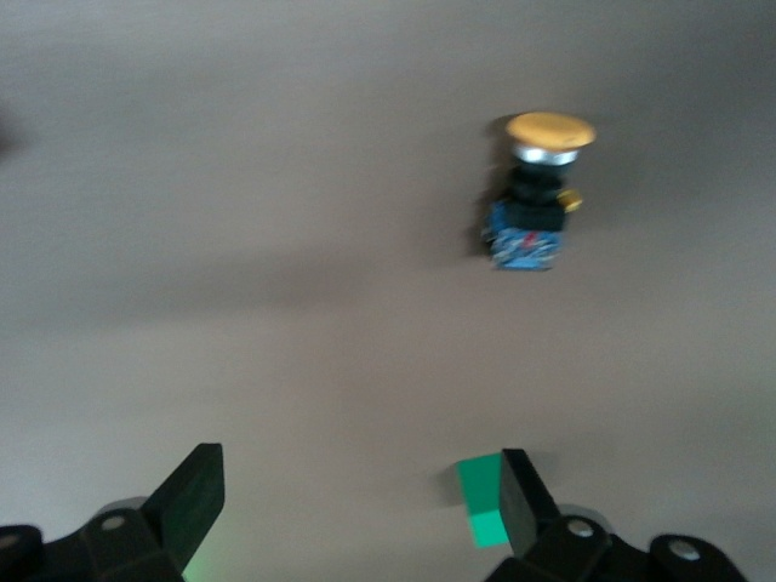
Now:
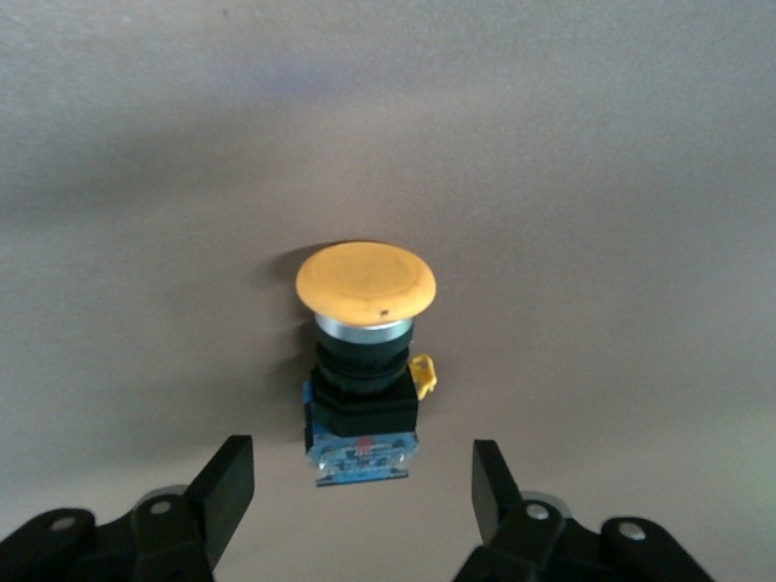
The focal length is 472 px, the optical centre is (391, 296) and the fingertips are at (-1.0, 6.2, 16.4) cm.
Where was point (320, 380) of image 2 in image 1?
[511, 195]
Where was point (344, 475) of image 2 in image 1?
[513, 262]
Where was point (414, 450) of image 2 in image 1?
[558, 248]
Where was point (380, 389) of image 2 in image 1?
[549, 201]
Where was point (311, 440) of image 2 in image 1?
[495, 237]
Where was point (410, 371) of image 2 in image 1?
[558, 199]
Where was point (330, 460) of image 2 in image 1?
[507, 248]
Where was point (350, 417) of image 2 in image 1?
[528, 215]
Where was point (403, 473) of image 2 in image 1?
[548, 266]
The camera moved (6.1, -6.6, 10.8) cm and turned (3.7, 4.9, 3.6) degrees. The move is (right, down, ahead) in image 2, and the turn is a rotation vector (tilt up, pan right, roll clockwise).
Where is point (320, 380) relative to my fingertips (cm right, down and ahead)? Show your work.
Match in image 1: (511, 195)
Lens distortion: small
With the camera's turn undone = (511, 195) rotated by (-3.7, -4.9, -3.6) degrees = (462, 222)
Shift in y = 222 - 380 = -158 px
Pixels from centre = 222 - 296 = -74 px
Depth = (focal length * move down - pixels from centre * move ahead) / shift = (472 * (-6.6) - (-74) * 10.8) / (-158) = (-3115.2 - (-799.2)) / (-158) = -2316 / (-158) = 14.7 cm
Right of the camera = (x - centre x) * depth / focal length = (320 - 391) * 14.7 / 472 = -2.2 cm
Down from the camera = (y - centre y) * depth / focal length = (380 - 296) * 14.7 / 472 = 2.6 cm
Offset = (right, down, depth) - fingertips = (-2.2, 2.6, 14.7) - (-1.0, 6.2, 16.4) = (-1.2, -3.6, -1.7) cm
Between the fingers? no
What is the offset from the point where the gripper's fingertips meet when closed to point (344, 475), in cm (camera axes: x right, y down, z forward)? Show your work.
Match in image 1: (513, 262)
Lens distortion: small
With the camera's turn undone = (513, 262) rotated by (-3.7, -4.9, -3.6) degrees = (469, 287)
Shift in y = 287 - 475 = -188 px
Pixels from centre = 287 - 296 = -9 px
Depth = (focal length * move down - pixels from centre * move ahead) / shift = (472 * (-6.6) - (-9) * 10.8) / (-188) = (-3115.2 - (-97.2)) / (-188) = -3018 / (-188) = 16.1 cm
Right of the camera = (x - centre x) * depth / focal length = (344 - 391) * 16.1 / 472 = -1.6 cm
Down from the camera = (y - centre y) * depth / focal length = (475 - 296) * 16.1 / 472 = 6.1 cm
Offset = (right, down, depth) - fingertips = (-1.6, 6.1, 16.1) - (-1.0, 6.2, 16.4) = (-0.6, -0.1, -0.3) cm
Between the fingers? yes
